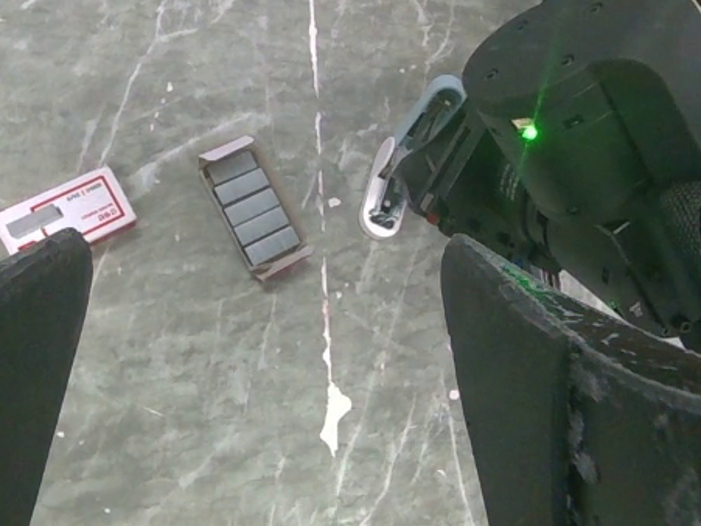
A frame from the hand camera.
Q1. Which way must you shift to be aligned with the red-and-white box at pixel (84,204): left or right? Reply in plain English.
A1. Going by the photo, left.

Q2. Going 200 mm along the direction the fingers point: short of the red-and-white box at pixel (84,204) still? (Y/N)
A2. N

